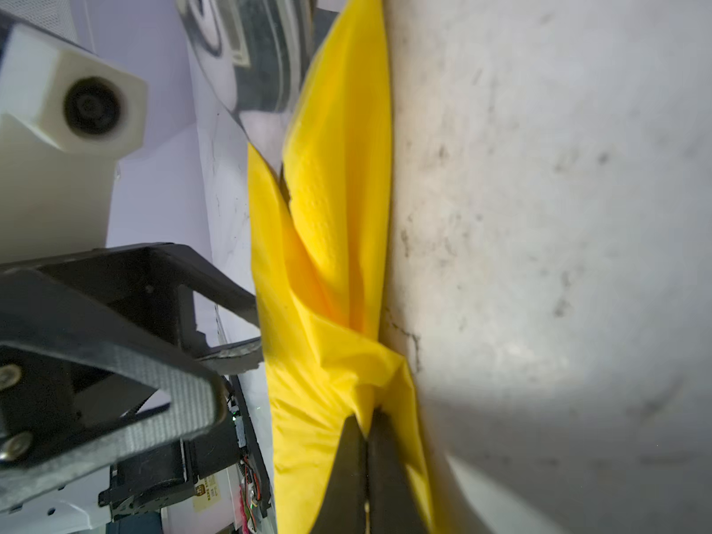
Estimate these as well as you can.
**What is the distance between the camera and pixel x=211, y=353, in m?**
0.150

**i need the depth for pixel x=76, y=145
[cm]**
11.2

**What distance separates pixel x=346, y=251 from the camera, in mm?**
82

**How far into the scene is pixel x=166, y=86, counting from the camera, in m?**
0.500

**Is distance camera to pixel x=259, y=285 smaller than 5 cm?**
no

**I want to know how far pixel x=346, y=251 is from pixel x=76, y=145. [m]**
0.110

